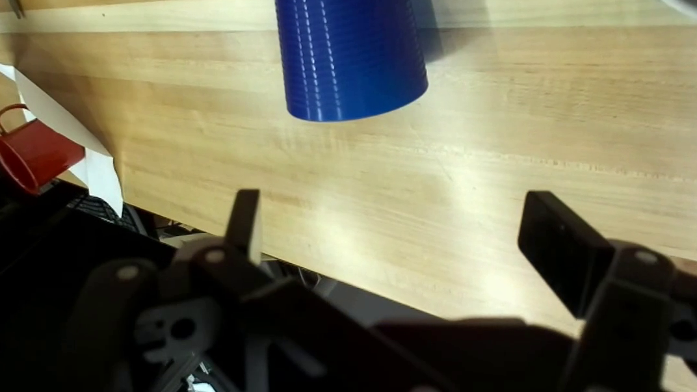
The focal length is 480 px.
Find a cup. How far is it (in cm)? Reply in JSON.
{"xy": [348, 34], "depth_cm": 22.8}
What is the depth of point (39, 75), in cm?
61.2
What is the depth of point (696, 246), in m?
0.26
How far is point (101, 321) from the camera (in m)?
0.09
